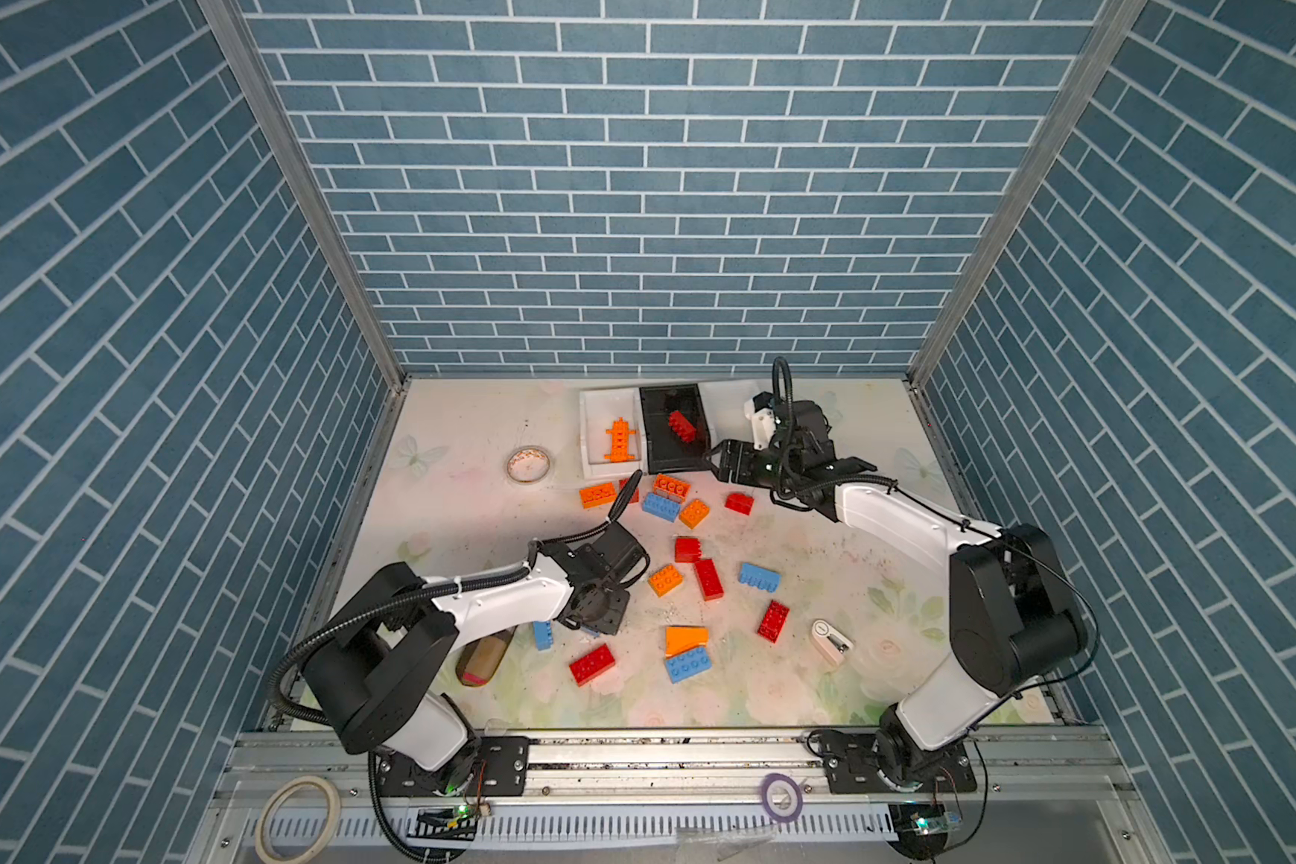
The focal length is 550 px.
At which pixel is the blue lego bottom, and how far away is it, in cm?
(684, 665), 82.8 cm
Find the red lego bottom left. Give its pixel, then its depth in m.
(587, 666), 0.834 m
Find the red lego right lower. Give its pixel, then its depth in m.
(771, 626), 0.866 m
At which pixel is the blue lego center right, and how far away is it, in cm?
(757, 576), 91.0 cm
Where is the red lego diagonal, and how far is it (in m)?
(679, 426), 1.117 m
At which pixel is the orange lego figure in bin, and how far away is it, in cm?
(620, 431), 111.7 cm
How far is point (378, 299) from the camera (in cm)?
111.6
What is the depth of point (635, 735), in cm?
78.3
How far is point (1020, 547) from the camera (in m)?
0.492
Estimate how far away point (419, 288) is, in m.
1.093
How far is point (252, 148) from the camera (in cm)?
81.6
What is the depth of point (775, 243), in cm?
101.5
